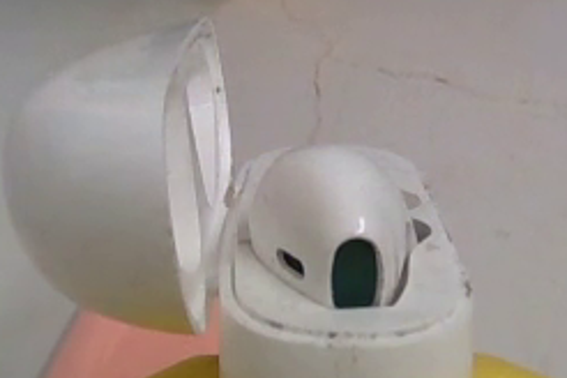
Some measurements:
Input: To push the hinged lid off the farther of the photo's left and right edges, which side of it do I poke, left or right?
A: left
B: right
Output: A
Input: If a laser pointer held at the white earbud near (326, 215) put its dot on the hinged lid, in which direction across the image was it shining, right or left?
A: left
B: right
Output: A
